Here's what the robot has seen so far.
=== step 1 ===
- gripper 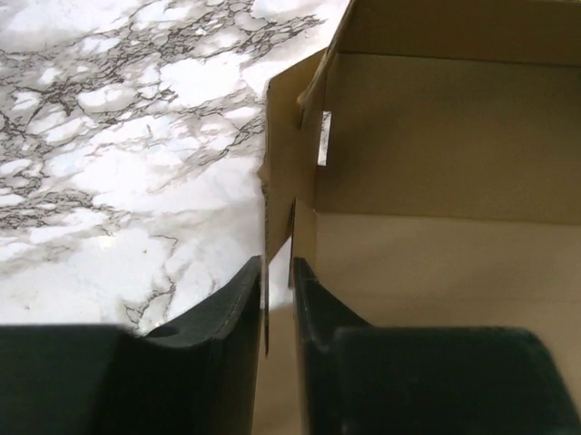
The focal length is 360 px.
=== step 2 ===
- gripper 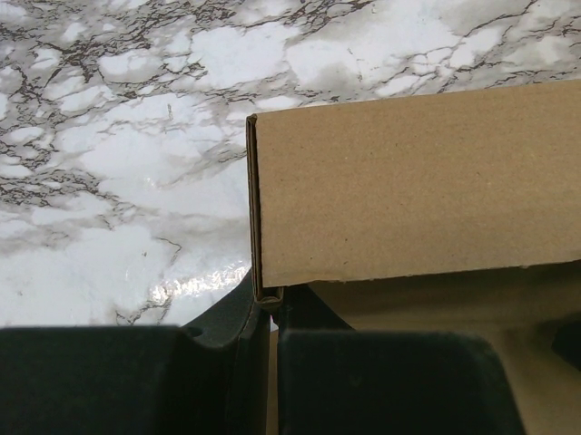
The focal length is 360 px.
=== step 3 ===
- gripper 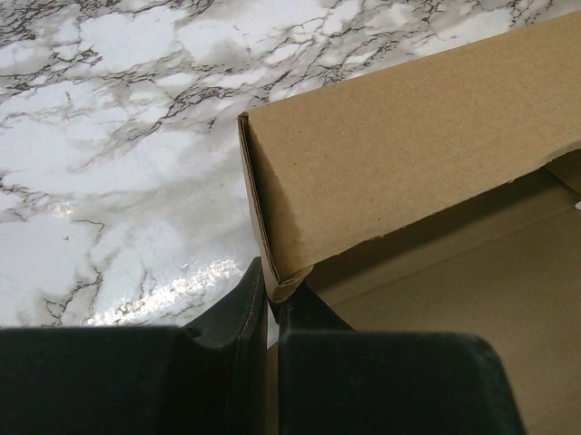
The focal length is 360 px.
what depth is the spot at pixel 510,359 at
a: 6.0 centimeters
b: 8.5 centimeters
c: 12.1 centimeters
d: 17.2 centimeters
d
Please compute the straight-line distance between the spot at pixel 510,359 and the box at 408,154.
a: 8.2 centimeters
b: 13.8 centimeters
b
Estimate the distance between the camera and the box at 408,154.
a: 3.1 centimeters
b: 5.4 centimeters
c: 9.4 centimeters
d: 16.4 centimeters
c
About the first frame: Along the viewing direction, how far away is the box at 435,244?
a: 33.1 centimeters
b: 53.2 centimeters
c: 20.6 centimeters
c
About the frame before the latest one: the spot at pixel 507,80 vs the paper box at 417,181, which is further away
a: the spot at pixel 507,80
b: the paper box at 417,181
a
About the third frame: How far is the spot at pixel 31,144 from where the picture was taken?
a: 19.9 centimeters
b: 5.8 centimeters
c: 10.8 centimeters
a
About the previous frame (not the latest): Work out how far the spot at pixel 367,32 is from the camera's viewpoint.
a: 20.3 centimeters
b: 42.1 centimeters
a
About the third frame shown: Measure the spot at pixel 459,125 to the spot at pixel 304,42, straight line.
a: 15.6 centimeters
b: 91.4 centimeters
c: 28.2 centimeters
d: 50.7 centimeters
a
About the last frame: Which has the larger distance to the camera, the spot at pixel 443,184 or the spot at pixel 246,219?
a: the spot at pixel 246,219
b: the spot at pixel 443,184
a
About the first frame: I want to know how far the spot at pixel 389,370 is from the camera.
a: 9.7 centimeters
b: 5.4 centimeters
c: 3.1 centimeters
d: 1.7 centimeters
c
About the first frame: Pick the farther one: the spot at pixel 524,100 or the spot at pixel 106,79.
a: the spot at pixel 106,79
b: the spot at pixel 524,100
a
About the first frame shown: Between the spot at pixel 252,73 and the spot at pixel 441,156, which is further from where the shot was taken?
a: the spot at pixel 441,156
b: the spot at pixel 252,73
b
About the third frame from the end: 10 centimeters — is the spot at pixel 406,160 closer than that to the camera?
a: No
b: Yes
a
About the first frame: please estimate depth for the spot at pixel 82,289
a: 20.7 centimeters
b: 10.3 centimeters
a
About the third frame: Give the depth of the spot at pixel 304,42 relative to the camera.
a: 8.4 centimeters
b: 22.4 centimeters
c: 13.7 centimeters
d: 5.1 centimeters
b
